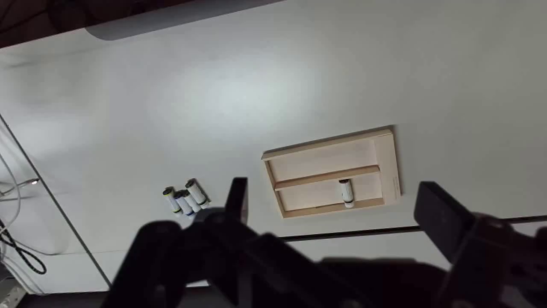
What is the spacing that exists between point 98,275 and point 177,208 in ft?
1.408

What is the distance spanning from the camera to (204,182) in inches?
30.78

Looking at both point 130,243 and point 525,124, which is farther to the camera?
point 130,243

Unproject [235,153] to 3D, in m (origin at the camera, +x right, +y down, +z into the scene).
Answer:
(-0.094, -0.005, 0.731)

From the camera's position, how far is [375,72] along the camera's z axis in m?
0.606

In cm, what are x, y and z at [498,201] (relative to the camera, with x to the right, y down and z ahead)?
(51.5, 10.7, 72.7)

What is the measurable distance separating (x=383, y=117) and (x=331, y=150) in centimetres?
13.0

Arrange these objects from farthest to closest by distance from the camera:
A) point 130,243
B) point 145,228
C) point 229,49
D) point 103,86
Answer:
point 130,243, point 103,86, point 229,49, point 145,228

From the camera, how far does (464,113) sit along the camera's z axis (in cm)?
63.1

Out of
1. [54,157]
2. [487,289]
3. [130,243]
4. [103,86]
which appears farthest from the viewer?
[130,243]

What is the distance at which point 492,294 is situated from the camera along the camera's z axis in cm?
7.3

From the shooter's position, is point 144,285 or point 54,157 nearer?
point 144,285

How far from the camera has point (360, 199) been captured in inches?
29.85

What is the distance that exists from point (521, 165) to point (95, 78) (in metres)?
0.933

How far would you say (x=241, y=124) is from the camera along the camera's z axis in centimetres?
69.3

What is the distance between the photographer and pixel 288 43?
1.961ft

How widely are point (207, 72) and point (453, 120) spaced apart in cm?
51.1

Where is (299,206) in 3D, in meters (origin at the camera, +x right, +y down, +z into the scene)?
(0.059, 0.130, 0.792)

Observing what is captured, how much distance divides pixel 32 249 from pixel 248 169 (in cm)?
74.9

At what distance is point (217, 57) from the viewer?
2.047 ft

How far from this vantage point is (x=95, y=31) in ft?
2.034

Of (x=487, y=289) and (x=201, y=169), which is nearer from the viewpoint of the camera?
(x=487, y=289)

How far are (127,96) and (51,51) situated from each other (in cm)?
16.9
